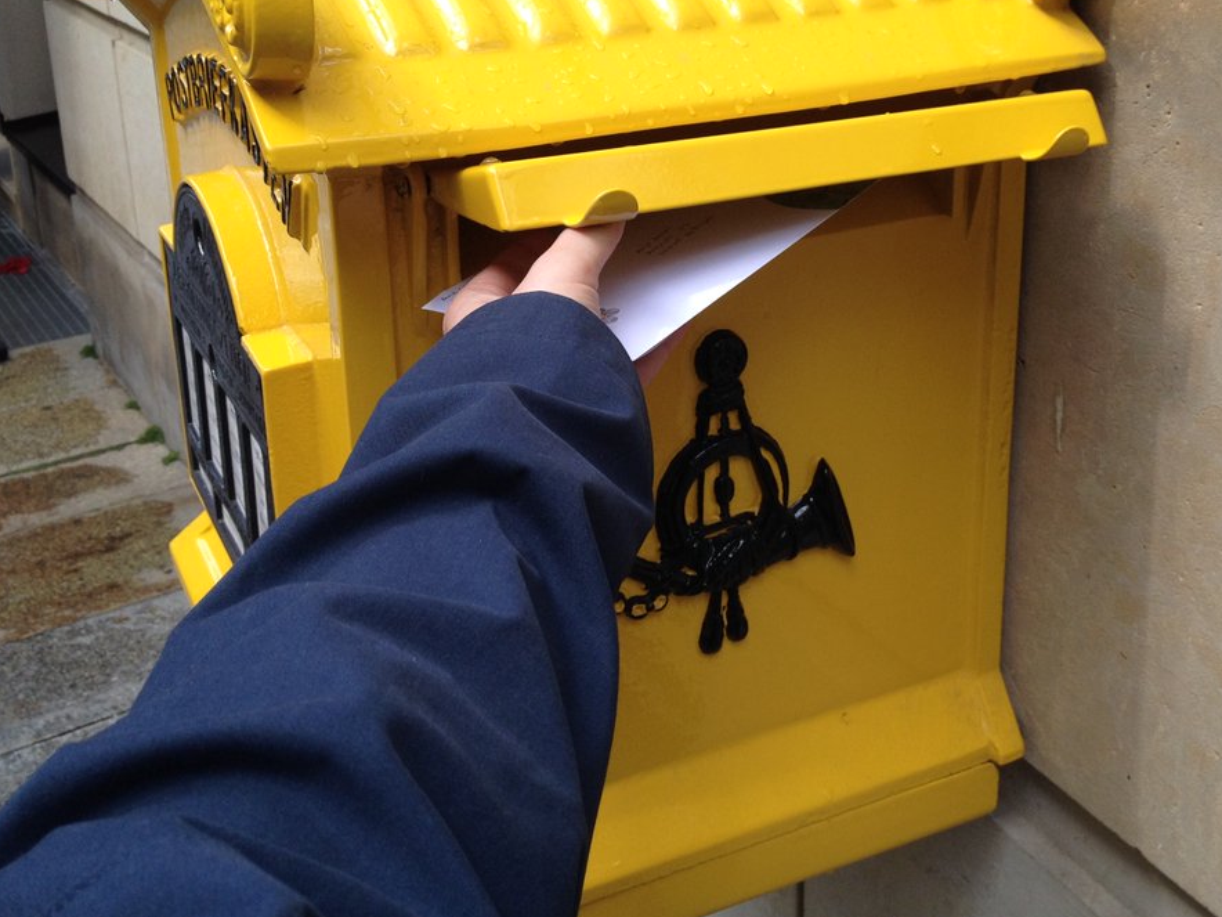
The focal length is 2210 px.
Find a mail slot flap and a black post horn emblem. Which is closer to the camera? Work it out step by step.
Mail slot flap: pixel (765, 161), depth: about 93.7 cm
Black post horn emblem: pixel (723, 529), depth: about 107.4 cm
Depths: 93.7 < 107.4
Closer to the camera: mail slot flap
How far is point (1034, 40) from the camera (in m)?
1.019
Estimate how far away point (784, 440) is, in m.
1.083
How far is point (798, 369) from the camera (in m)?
1.073
